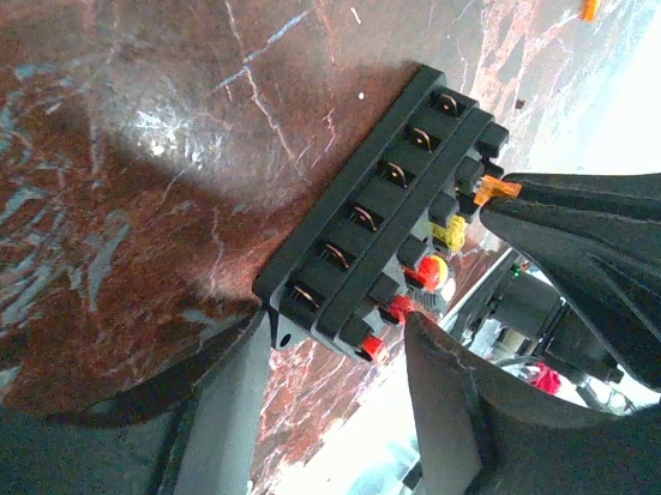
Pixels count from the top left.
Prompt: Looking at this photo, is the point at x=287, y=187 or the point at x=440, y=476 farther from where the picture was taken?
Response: The point at x=287, y=187.

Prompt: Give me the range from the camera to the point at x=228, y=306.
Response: 13.3 cm.

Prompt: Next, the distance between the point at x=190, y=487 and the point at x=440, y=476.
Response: 5.0 cm.

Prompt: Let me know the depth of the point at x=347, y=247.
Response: 13.8 cm.

